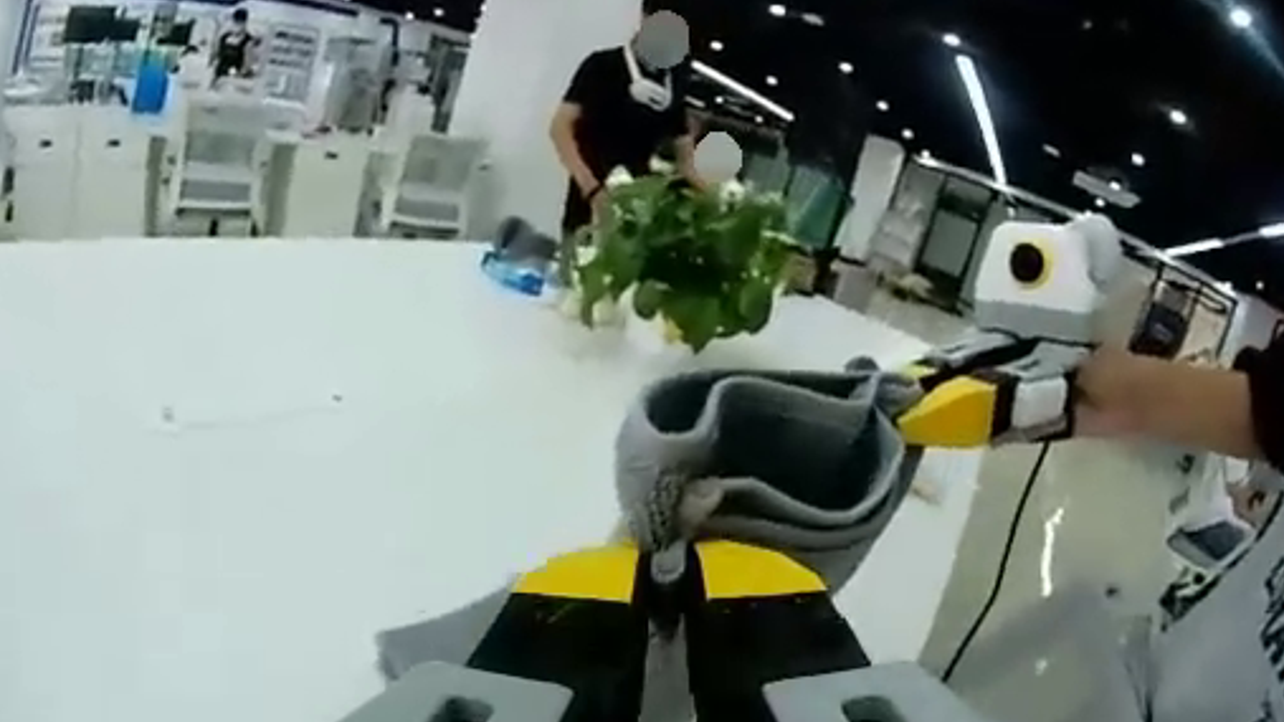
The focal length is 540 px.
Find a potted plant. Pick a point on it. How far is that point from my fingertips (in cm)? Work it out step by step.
Where the fingertips would meet: at (678, 505), depth ~ 12.4 cm
Potted plant: at (700, 257), depth ~ 80.5 cm
Forward = object depth - fingertip depth = 80.5 - 12.4 = 68.1 cm
Right of the fingertips ~ 2.0 cm
Down from the fingertips ~ -11.2 cm
Total distance = sqrt(forward**2 + right**2 + down**2) = sqrt(68.1**2 + 2.0**2 + (-11.2)**2) = 69.0 cm
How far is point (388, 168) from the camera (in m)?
2.417
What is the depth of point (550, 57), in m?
2.973
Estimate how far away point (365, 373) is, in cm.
55.7
